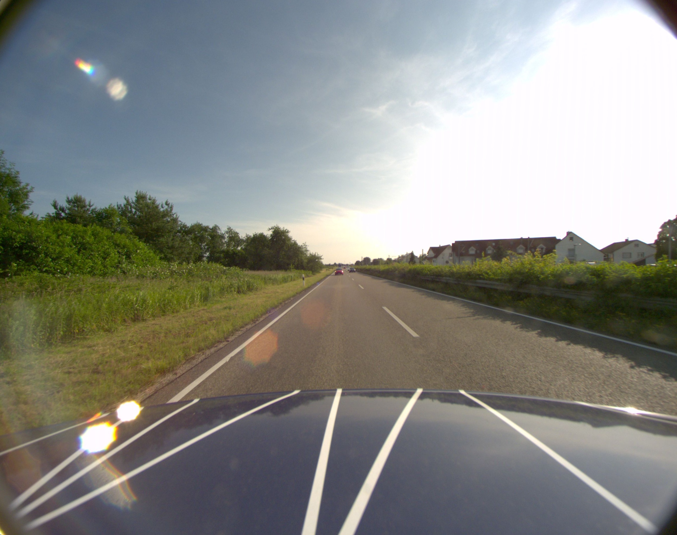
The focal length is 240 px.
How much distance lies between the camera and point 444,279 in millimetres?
14553

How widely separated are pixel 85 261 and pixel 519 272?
25.1 metres

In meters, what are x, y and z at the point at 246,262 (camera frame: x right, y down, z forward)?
(-22.02, -1.87, 55.87)

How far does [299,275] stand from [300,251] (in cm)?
1173

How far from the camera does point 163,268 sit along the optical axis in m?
21.3

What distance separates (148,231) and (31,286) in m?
20.6

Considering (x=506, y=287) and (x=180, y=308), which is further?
(x=180, y=308)

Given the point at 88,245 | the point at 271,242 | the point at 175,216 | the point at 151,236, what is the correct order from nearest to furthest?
the point at 88,245, the point at 151,236, the point at 175,216, the point at 271,242

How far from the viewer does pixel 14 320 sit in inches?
232

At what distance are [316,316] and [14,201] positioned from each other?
19390 mm

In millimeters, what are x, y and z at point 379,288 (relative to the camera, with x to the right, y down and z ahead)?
(2926, 1374, 17712)

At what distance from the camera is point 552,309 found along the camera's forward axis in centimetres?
687

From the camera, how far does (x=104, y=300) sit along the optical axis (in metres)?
7.86

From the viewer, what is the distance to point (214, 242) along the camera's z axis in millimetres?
55304

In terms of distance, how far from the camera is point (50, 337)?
6.02 m

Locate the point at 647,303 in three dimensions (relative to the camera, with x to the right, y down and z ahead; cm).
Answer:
(623, 67, 481)

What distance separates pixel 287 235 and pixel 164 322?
149 feet

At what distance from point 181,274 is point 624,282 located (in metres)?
22.5

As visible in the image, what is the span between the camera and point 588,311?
5836 mm

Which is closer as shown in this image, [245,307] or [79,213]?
[245,307]

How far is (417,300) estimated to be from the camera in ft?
36.3

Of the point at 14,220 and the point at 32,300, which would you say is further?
the point at 14,220

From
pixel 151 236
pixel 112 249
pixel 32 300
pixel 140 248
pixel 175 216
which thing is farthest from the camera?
pixel 175 216
